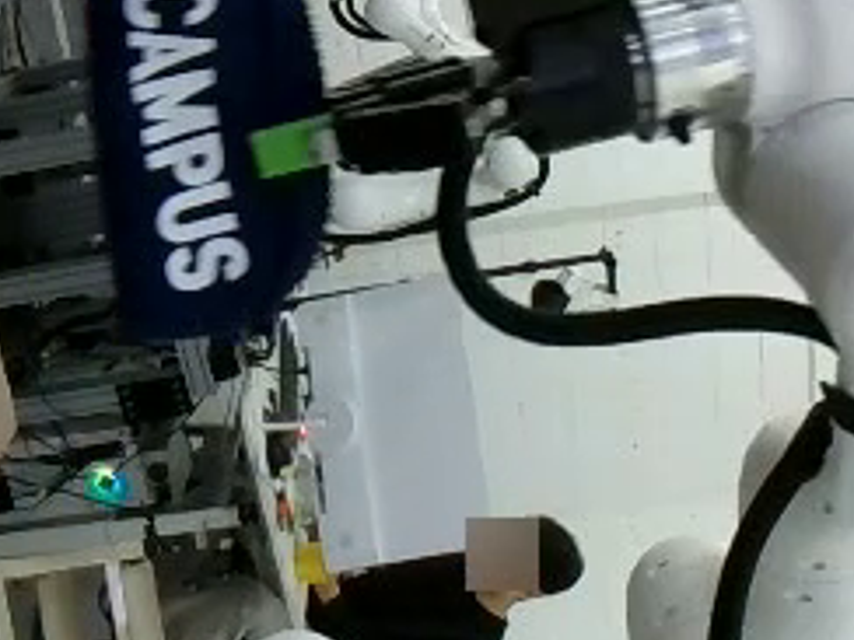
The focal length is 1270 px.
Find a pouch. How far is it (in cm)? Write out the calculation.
Position in the image: (183, 127)
Edge pixels: (92, 118), (322, 101)
Size in the image = √((322 - 92)² + (118 - 101)²) = 231 px
Real size ≈ 10.4 cm
Distance from the camera = focal length × real size / size in the image = 1270 × 10.4 / 231 = 57.2 cm
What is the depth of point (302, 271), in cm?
59.6
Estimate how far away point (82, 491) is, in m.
2.851
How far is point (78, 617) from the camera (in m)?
3.089
